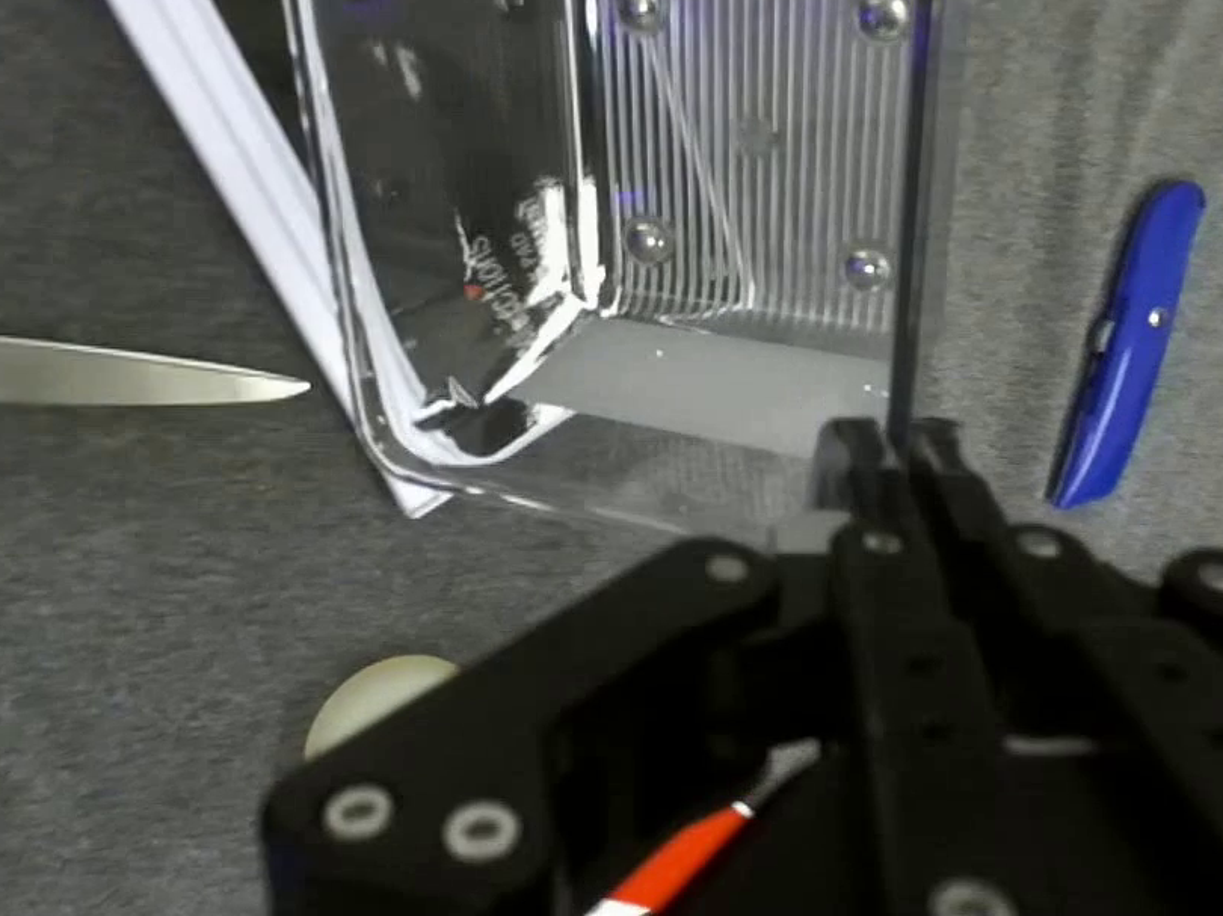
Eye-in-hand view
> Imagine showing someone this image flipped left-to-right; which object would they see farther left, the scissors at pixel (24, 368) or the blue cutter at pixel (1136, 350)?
the blue cutter
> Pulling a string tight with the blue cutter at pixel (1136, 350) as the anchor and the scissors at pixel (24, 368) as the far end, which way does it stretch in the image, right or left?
left
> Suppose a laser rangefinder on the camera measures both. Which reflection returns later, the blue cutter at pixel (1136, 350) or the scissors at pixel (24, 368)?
the blue cutter
